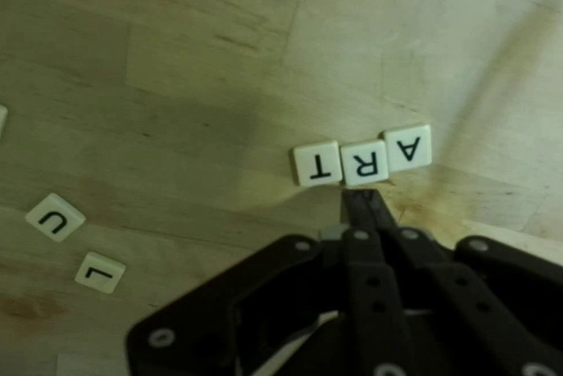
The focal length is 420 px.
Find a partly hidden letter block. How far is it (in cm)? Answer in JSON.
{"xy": [101, 271], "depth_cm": 20.0}
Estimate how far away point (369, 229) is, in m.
0.13
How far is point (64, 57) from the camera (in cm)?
15.5
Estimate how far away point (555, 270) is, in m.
0.11
